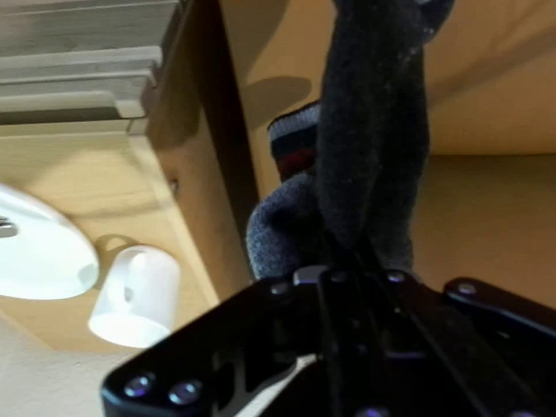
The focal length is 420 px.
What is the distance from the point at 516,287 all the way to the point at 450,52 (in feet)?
1.125

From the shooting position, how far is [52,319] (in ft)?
2.276

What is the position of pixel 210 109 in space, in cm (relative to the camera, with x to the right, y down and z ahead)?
(-9.2, -13.4, 57.6)

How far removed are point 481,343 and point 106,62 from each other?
409 millimetres

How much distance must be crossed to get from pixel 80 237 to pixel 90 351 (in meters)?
0.407

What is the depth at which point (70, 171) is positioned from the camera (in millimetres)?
417

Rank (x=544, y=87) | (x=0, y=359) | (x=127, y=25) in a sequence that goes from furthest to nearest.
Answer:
(x=0, y=359) > (x=544, y=87) > (x=127, y=25)

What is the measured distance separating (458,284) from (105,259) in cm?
50.1

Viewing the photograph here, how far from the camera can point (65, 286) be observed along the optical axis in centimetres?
57.8

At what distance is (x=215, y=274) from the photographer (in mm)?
586

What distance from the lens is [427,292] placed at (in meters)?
0.121

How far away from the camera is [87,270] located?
1.797ft

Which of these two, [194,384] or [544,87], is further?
[544,87]

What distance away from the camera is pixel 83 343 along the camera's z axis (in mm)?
768

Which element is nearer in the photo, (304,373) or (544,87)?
(304,373)

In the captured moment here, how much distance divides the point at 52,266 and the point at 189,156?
240 mm

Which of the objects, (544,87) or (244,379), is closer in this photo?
(244,379)

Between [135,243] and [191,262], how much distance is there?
71 millimetres

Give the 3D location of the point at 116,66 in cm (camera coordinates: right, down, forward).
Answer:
(-15.2, -13.3, 39.6)

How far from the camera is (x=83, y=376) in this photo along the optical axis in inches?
30.92

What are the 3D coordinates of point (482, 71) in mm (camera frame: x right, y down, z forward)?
(288, -193, 607)

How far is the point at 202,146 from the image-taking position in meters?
0.542

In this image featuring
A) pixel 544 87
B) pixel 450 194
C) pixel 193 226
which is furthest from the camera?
pixel 450 194
